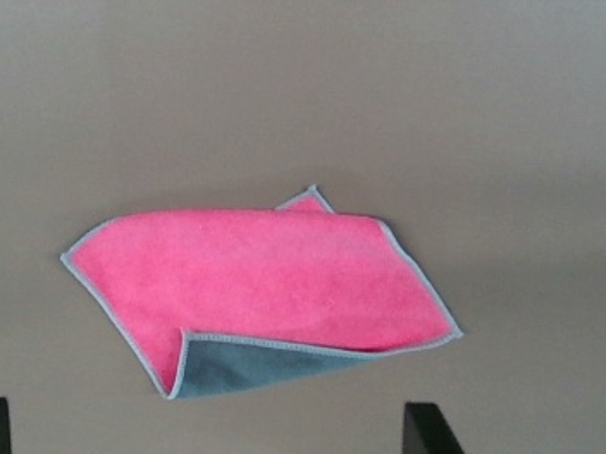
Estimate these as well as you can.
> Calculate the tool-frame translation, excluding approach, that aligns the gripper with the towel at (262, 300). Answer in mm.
19 mm right / 92 mm down.
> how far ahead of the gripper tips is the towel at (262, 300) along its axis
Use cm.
Approx. 38.5 cm.
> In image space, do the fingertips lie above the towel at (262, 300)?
No.
